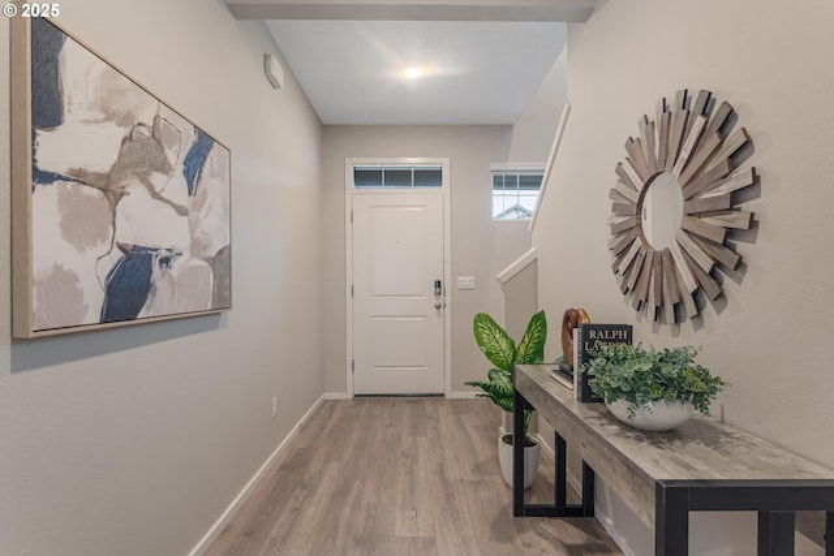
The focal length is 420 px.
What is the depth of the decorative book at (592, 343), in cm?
148.6
